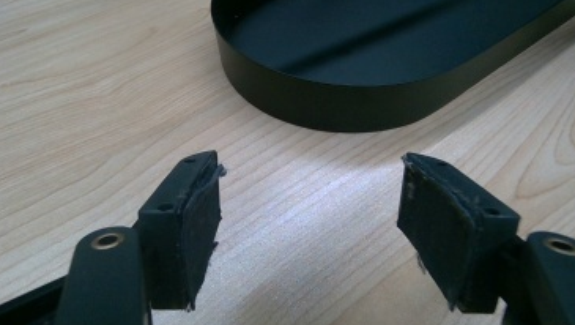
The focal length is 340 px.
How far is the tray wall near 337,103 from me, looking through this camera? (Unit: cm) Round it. 16
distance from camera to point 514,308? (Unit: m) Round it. 0.07
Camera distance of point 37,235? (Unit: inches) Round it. 6
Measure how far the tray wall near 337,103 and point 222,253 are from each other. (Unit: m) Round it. 0.08
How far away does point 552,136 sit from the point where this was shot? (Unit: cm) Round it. 17
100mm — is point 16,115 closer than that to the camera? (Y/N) N.
